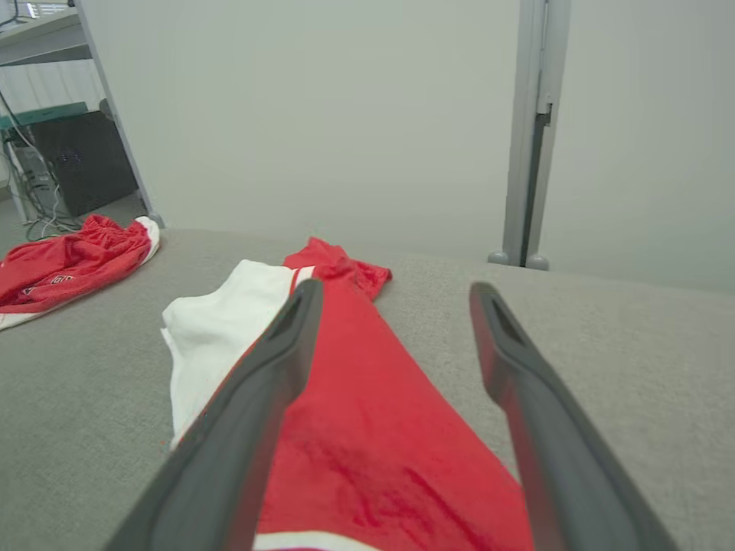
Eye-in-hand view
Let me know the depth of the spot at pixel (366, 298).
29.1 cm
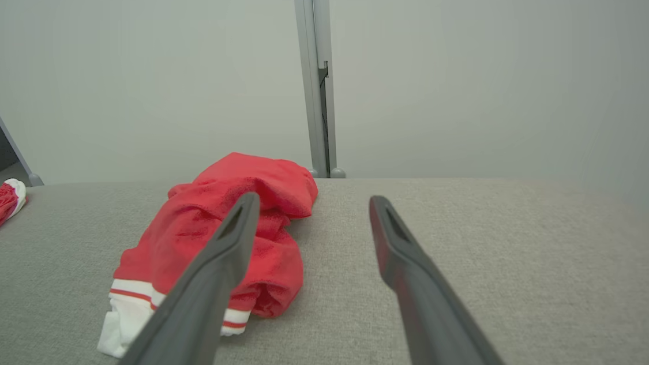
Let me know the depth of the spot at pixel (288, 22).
58.1 cm
